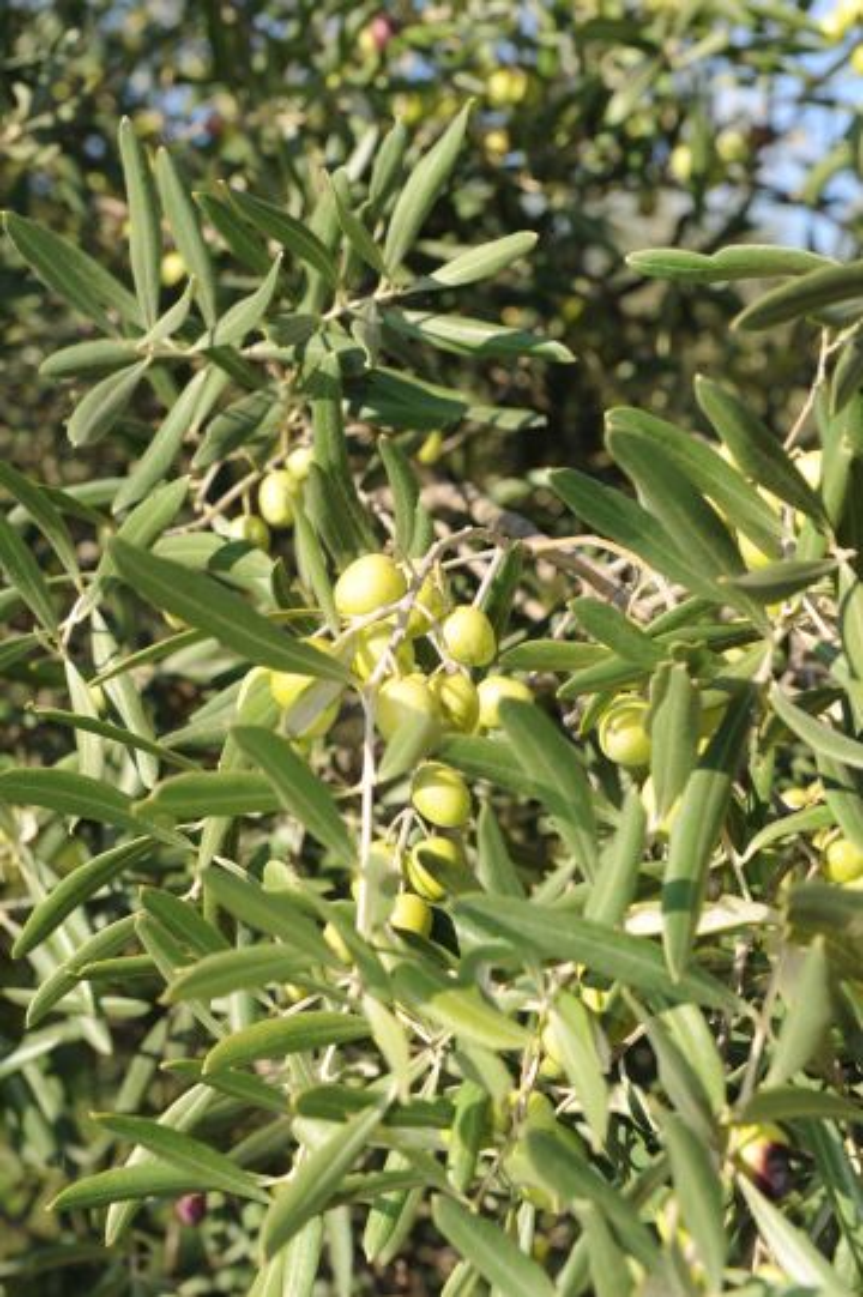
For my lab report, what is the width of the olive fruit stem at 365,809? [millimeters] 3 mm
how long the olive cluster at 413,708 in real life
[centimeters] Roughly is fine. 10 cm
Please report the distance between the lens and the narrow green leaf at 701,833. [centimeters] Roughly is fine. 57 cm
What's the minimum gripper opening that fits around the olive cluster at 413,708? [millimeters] 63 mm
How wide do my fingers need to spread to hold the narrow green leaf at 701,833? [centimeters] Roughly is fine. 1 cm
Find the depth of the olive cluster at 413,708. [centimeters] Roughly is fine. 59 cm
